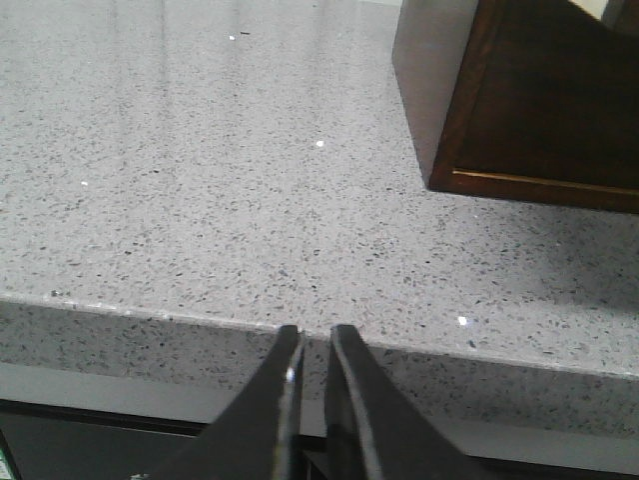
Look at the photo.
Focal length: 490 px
(1) How much extra depth does the spot at pixel [520, 212] have over the spot at pixel [502, 401]?
(A) 8.1 cm
(B) 4.4 cm
(C) 2.3 cm
(D) 1.3 cm
Solution: (A)
(2) How far does the spot at pixel [140, 280] lie from the point of view of this shot?
(A) 11.9 cm
(B) 19.9 cm
Solution: (B)
(3) How much deeper does the spot at pixel [65, 178] sit in the image than the spot at pixel [16, 304]?
(A) 15.3 cm
(B) 7.0 cm
Solution: (B)
(4) Would the spot at pixel [190, 70] be more than 16 cm from the camera in this shot?
(A) No
(B) Yes
Solution: (B)
(5) Along the viewing direction, how far away is the spot at pixel [402, 319]?
(A) 19.6 cm
(B) 74.0 cm
(C) 38.1 cm
Solution: (A)
(6) What's the straight distance from the spot at pixel [502, 401] over to the spot at pixel [520, 212]?
(A) 7.8 cm
(B) 17.1 cm
(C) 11.6 cm
(D) 25.4 cm
Solution: (C)
